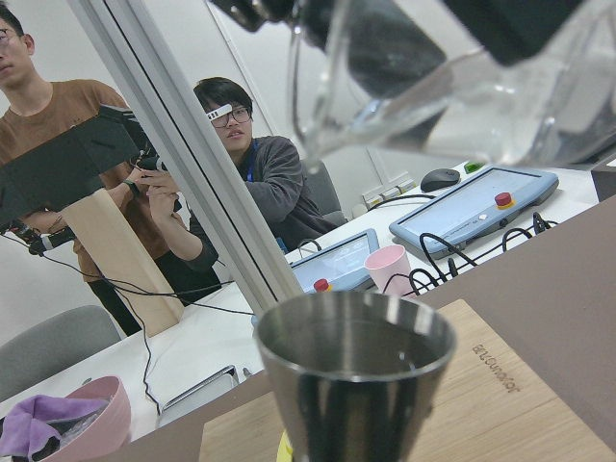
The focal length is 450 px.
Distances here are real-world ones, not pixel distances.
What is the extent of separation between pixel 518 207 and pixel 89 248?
97.4cm

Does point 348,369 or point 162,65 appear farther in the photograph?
point 162,65

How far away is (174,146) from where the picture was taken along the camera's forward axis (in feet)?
1.517

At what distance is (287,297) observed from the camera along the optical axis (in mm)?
527

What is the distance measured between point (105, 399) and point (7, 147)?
113.9 centimetres

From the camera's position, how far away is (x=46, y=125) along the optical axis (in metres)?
1.526

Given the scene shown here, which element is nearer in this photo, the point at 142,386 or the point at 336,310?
the point at 336,310

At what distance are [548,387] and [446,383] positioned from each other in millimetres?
84

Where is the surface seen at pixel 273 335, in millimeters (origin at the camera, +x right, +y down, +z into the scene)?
(-17, 51, 223)

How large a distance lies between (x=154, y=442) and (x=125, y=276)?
655 mm

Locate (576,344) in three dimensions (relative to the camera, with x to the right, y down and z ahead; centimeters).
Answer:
(23.5, 9.7, 39.2)

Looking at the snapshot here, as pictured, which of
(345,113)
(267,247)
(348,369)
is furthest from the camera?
(267,247)

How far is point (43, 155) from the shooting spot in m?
1.031

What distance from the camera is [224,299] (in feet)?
3.887

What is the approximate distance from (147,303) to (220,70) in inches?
57.63

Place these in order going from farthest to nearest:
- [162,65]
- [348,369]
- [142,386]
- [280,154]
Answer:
[280,154] > [142,386] > [162,65] > [348,369]

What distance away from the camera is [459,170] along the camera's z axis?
119.3 cm

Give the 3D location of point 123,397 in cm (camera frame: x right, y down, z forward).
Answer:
(-31.8, 28.2, 77.0)

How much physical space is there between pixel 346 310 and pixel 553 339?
0.275 metres

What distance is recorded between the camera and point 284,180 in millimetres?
1280

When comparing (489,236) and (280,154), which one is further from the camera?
(280,154)

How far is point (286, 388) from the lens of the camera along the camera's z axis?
174mm

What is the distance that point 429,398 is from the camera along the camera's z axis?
0.573ft
